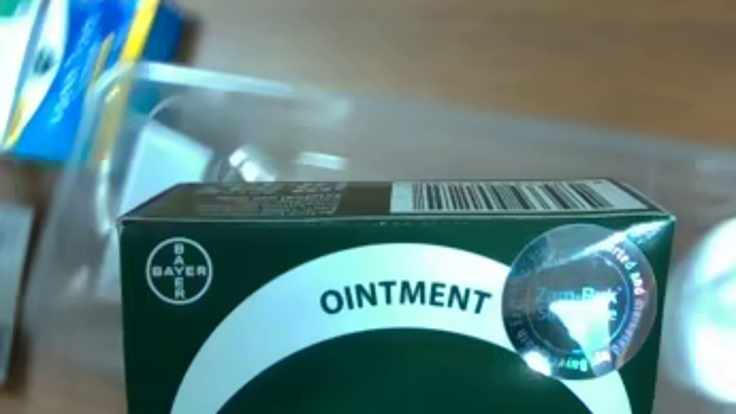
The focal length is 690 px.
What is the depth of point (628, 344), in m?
0.080
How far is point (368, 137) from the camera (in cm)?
38.2
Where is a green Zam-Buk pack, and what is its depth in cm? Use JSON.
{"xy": [391, 333], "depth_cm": 7.8}
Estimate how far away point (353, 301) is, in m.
0.077
